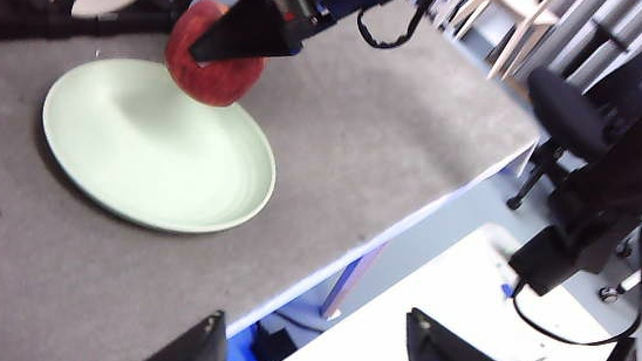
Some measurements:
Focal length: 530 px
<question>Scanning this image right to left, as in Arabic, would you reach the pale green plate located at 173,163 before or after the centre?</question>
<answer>after</answer>
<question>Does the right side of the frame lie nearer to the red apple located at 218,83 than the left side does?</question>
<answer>no</answer>
